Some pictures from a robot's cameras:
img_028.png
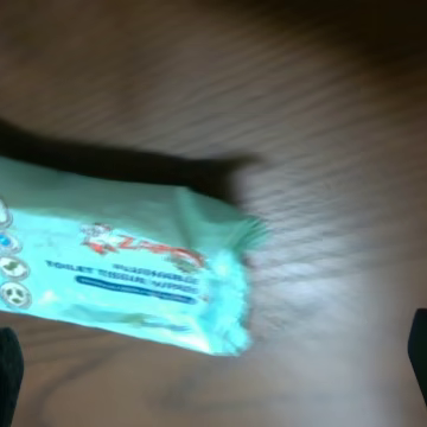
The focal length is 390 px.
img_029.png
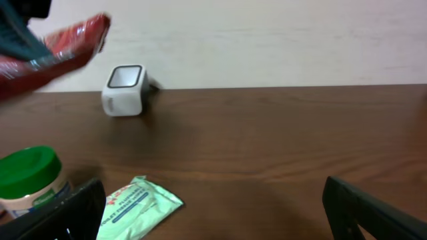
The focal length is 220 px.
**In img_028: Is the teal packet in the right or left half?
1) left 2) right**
1) left

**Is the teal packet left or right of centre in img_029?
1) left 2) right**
1) left

